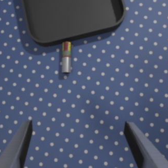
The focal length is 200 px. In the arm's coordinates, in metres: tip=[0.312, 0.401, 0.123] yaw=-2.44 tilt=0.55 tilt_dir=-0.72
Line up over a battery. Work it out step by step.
Battery: pixel (66, 57)
Spot straight below the gripper: (81, 117)
Error right in the image ≈ -0.024 m
Error up in the image ≈ 0.094 m
Image right, in the arm's axes = (cos(yaw), sin(yaw)) = (cos(-2.44), sin(-2.44)) = (-0.764, -0.645)
Image up, in the arm's axes = (-sin(yaw), cos(yaw)) = (0.645, -0.764)
Move = error right × image right + error up × image up = -0.024 × (-0.764, -0.645) + 0.094 × (0.645, -0.764) = (0.079, -0.056) m
New position = tip + move = (0.312, 0.401) + (0.079, -0.056) = (0.391, 0.345) m
Length of the move = √(0.079² + (-0.056)²) = 0.097 m
Lined up to begin with (within 0.02 m)? 0.097 ≥ 0.02, so no
